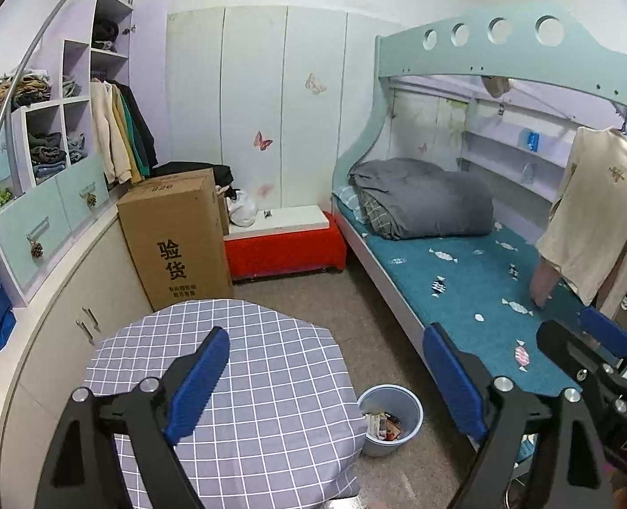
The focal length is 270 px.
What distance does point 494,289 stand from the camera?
1.10m

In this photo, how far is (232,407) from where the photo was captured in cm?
41.8

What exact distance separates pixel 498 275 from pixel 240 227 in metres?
1.55

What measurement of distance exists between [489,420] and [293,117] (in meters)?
1.86

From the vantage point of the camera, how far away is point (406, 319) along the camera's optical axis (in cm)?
110.5

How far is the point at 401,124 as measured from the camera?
1807 millimetres

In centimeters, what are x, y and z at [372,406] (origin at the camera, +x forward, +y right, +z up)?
(95.7, 23.4, -61.4)

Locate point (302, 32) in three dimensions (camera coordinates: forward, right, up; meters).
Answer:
(1.325, -0.089, 1.429)

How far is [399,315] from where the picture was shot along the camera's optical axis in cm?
116.9

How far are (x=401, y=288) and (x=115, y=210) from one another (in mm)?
1400

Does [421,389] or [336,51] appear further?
[336,51]

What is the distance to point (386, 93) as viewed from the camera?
1631 millimetres

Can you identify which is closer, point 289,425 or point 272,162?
point 289,425

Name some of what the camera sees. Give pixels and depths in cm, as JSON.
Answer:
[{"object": "bed", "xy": [478, 296], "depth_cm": 107.2}, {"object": "red stool", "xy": [285, 251], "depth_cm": 173.3}, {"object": "blue bin", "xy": [391, 419], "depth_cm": 95.1}, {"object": "cardboard box", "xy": [181, 238], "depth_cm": 114.8}, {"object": "checked-cloth bench", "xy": [252, 384], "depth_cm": 46.3}]

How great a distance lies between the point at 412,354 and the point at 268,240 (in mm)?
1071

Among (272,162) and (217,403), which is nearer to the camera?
(217,403)

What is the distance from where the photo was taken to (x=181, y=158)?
1585mm

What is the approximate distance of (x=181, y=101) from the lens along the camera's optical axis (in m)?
1.39
